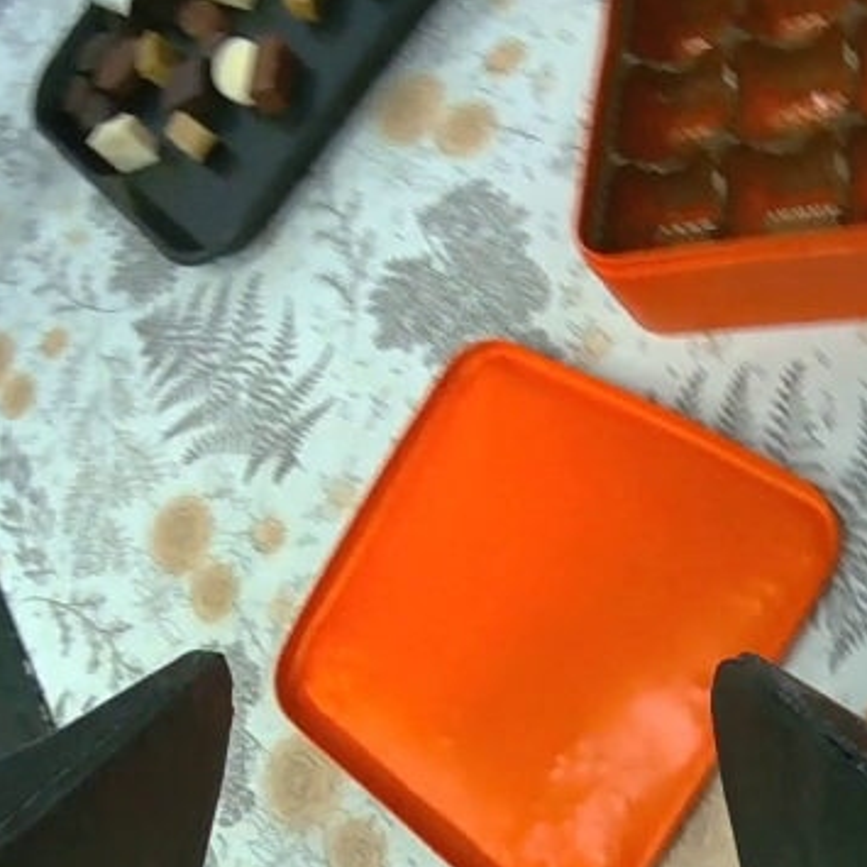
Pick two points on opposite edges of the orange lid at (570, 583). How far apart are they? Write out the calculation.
True span ≈ 19.0 cm
Opposite edges: (417, 835), (674, 414)
Apparent span = √((674 - 417)² + (835 - 414)²) = 493 px
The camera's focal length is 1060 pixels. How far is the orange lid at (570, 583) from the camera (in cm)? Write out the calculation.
Distance from the camera = focal length × true span / apparent span = 1060 × 19.0 / 493 = 40.9 cm
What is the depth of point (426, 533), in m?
0.448
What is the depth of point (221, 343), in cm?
54.3
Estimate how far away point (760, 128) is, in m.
0.382
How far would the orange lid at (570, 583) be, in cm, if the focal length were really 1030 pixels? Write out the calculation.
Distance from the camera = focal length × true span / apparent span = 1030 × 19.0 / 493 = 39.7 cm
